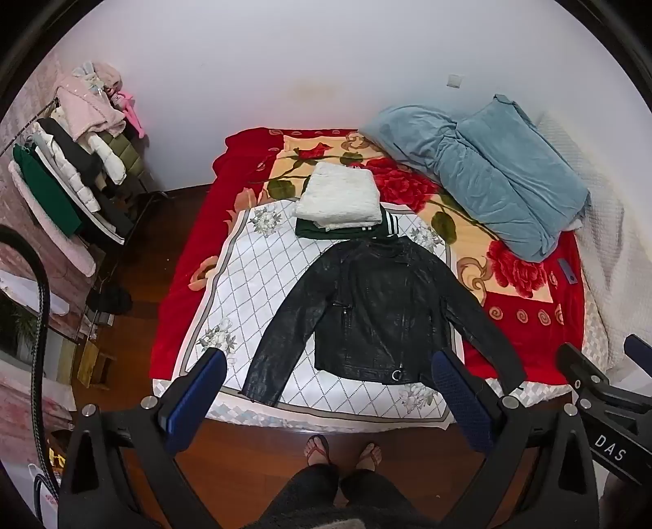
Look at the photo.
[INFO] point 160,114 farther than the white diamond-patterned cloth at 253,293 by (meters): 0.31
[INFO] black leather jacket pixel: 379,309
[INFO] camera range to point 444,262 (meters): 0.75
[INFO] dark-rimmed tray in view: No.
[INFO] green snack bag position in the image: Can't see any green snack bag.
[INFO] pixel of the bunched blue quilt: 489,175
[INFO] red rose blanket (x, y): 526,326
